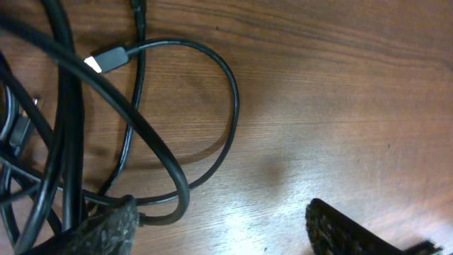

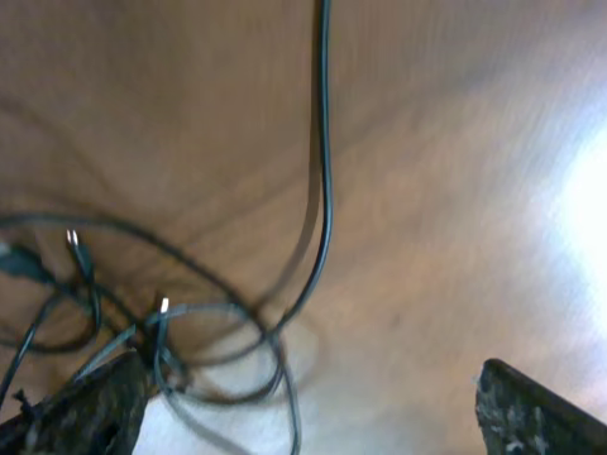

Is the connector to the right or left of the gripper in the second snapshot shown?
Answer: left
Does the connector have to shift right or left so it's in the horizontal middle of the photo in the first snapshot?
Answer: right
